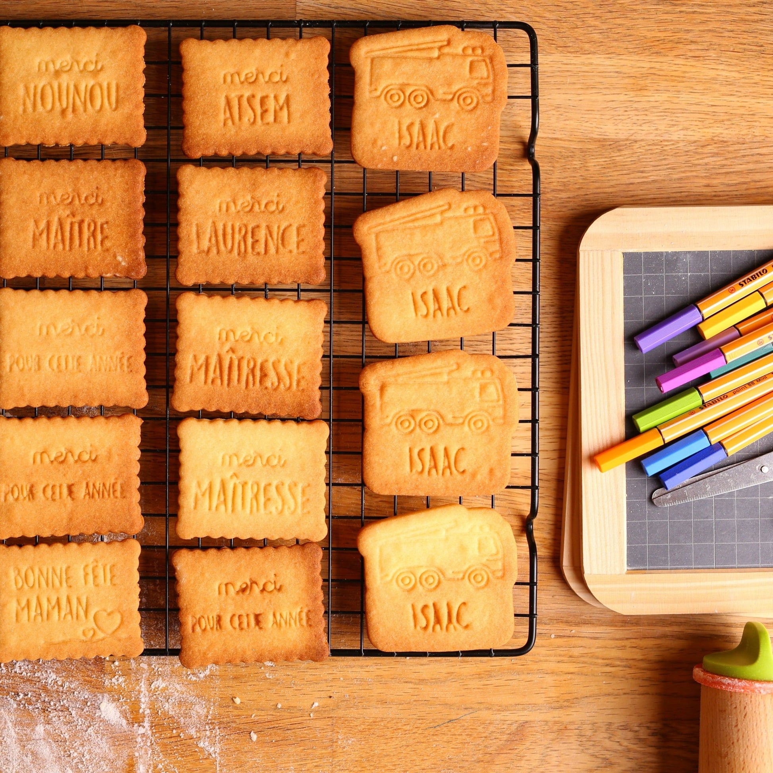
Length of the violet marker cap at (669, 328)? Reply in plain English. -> I'd say 3.3 cm.
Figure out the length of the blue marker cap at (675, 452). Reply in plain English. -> close to 3.3 cm
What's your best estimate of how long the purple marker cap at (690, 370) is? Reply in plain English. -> Around 3.4 cm, longest side.
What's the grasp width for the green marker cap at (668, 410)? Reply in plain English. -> Just about 0.9 cm.
